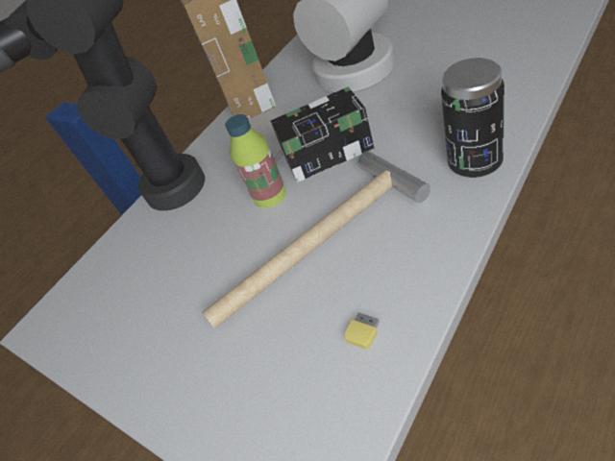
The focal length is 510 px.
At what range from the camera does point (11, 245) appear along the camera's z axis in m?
2.424

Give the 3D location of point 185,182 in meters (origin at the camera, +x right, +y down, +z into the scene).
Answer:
(-0.180, -0.070, 0.755)

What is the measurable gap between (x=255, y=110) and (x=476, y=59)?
1.329 ft

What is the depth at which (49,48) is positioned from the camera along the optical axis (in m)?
0.778

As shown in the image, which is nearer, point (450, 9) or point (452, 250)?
point (452, 250)

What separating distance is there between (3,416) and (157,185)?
1485 millimetres

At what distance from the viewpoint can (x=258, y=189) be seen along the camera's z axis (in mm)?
694

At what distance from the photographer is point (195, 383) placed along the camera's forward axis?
1.843ft

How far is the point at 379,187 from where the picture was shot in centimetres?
65.6

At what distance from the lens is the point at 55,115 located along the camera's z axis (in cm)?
180.3

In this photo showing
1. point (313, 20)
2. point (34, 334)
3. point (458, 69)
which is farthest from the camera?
point (313, 20)

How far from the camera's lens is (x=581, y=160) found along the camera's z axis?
1.825 metres

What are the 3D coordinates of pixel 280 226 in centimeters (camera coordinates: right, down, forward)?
(-3.7, -0.6, 68.9)

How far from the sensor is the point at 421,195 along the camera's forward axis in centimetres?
63.9

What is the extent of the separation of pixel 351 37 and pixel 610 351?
1134 millimetres

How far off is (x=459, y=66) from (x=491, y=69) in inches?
1.44

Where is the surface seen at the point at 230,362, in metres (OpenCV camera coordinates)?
(-0.086, 0.147, 0.568)

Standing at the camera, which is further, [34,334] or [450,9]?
[450,9]

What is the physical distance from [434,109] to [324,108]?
176 millimetres

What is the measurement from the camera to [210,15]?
0.751m

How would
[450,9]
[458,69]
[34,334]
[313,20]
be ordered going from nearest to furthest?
[458,69], [34,334], [313,20], [450,9]

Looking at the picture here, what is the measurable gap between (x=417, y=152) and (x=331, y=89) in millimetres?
226

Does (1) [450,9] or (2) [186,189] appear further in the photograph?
(1) [450,9]
